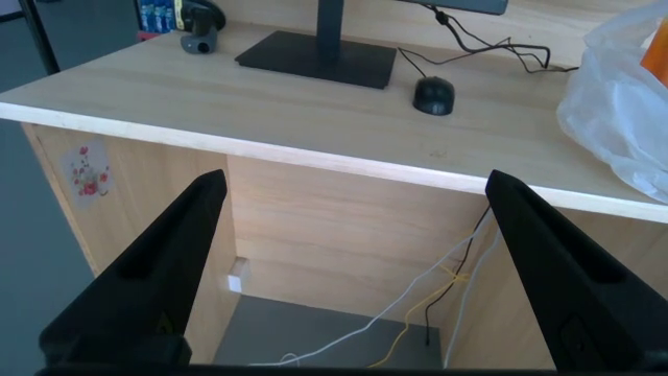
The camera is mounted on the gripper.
Depth of the spot at pixel (383, 32) from the viewer in centimeters? 68.0 centimeters
Depth of the spot at pixel (479, 97) from the viewer in centimeters? 47.7 centimeters
Depth of the spot at pixel (411, 98) from the viewer in centimeters? 44.9 centimeters
Depth of the spot at pixel (280, 22) from the viewer in centimeters? 66.2 centimeters
Depth of the spot at pixel (362, 16) from the viewer in centimeters? 66.8 centimeters
